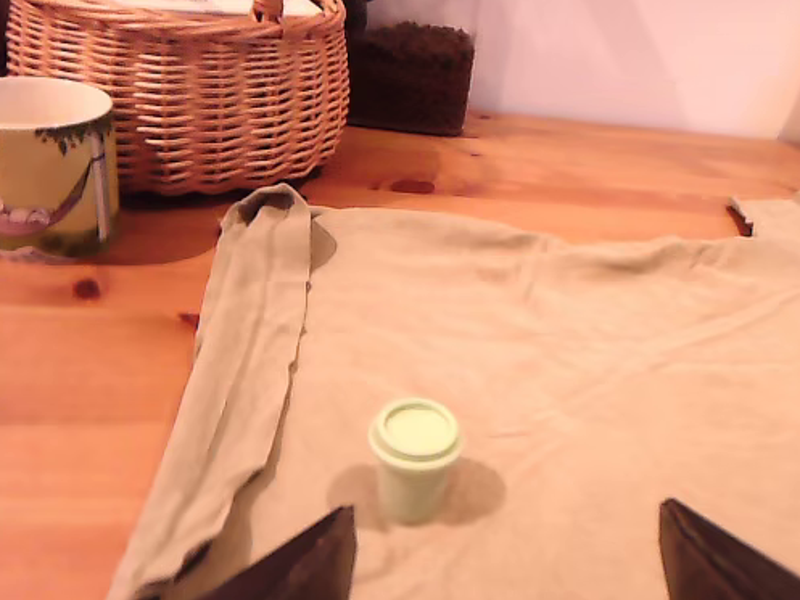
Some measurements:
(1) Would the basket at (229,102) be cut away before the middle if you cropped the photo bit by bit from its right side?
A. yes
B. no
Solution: B
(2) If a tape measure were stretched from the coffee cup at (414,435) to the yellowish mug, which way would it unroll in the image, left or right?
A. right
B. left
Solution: B
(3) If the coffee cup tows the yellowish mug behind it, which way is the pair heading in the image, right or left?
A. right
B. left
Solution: A
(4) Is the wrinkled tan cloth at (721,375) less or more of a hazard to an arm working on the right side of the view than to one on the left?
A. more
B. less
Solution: A
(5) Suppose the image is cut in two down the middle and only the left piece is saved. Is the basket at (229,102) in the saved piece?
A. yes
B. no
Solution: A
